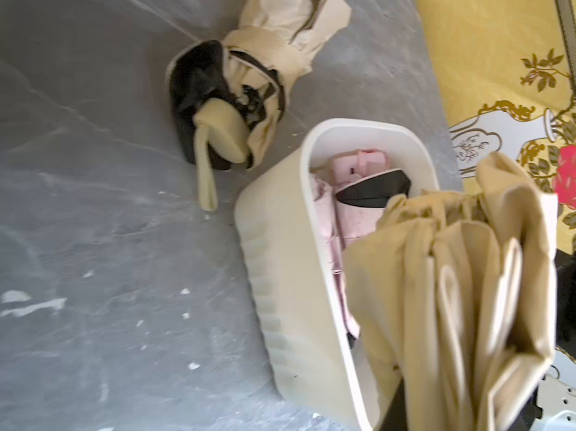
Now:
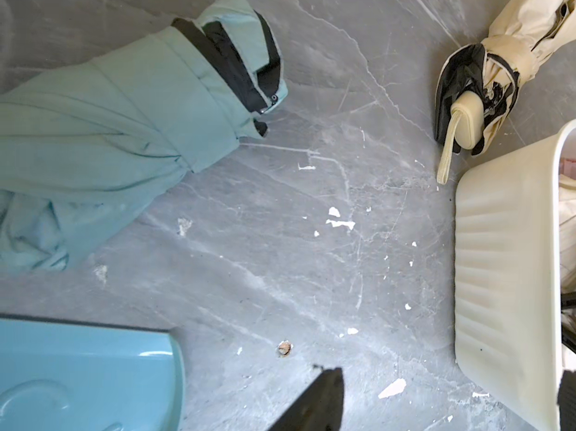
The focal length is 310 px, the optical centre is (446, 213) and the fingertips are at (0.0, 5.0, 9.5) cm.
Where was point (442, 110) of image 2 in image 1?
[181, 124]
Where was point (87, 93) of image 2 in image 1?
out of view
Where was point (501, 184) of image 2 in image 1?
[263, 202]
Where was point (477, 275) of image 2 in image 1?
[267, 302]
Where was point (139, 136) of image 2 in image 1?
out of view
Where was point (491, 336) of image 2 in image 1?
[296, 360]
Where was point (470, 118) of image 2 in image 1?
[222, 130]
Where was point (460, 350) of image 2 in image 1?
[280, 382]
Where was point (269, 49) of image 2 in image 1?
out of view
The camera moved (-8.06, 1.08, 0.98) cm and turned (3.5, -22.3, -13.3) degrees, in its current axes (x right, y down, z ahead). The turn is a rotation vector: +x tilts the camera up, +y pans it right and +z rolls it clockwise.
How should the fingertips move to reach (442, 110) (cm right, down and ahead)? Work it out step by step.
In image 1: (181, 124)
Lens distortion: small
Without the rotation = (181, 124) rotated by (-3.5, 22.3, 13.3) degrees = (364, 125)
Shift in x = 364 − 442 = -78 px
Pixels from centre = 364 − 446 = -82 px
Depth = (focal length × move right − pixels from centre × move ahead) / shift = (310 × (-8.06) − (-82) × 0.98) / (-78) = (-2498.6 − (-80.36)) / (-78) = -2418.24 / (-78) = 31.0 cm
Right of the camera ≈ -0.4 cm
Down from the camera ≈ -9.6 cm
Offset = (right, down, depth) − fingertips = (-0.4, -9.6, 31.0) − (0.0, 5.0, 9.5) = (-0.4, -14.6, 21.5) cm
Between the fingers? no
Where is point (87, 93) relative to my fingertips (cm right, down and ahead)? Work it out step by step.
In image 1: out of view, so can't triangulate
Depth ≈ 13.8 cm
Right of the camera ≈ -16.0 cm
Down from the camera ≈ -5.0 cm
Offset = (right, down, depth) − fingertips = (-16.0, -5.0, 13.8) − (0.0, 5.0, 9.5) = (-16.0, -10.0, 4.3) cm
Between the fingers? no
